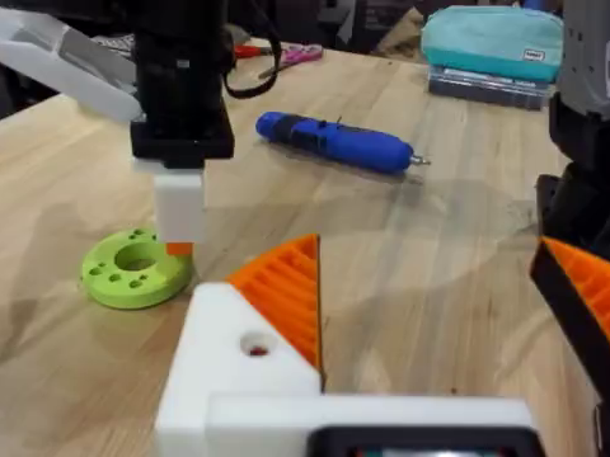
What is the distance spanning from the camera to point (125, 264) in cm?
41.0

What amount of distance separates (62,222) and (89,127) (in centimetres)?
22.3

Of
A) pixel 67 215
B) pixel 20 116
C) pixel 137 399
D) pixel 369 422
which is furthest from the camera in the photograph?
pixel 20 116

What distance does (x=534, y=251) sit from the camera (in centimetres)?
45.5

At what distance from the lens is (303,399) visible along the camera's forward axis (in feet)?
0.348

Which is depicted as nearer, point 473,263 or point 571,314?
point 571,314

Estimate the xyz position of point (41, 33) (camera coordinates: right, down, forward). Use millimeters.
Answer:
(-159, -118, 285)

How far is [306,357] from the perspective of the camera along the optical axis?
5.28 inches

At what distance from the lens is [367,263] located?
433 mm

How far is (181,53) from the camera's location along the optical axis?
0.279 metres

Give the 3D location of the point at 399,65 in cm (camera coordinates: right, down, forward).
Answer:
(18.6, -31.9, 90.2)

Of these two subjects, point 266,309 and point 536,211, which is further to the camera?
point 536,211

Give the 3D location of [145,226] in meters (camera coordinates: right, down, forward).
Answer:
(-0.158, -0.002, 0.466)

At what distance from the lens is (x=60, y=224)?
0.465m

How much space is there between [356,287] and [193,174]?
173 mm

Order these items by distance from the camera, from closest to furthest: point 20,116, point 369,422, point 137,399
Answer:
point 369,422
point 137,399
point 20,116

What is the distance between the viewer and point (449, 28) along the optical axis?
769 mm

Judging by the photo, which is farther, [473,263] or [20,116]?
[20,116]

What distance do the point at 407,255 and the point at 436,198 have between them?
0.115 metres

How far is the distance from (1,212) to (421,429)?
19.95 inches

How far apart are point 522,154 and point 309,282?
560 mm

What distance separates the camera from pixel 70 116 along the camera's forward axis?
66.6 cm
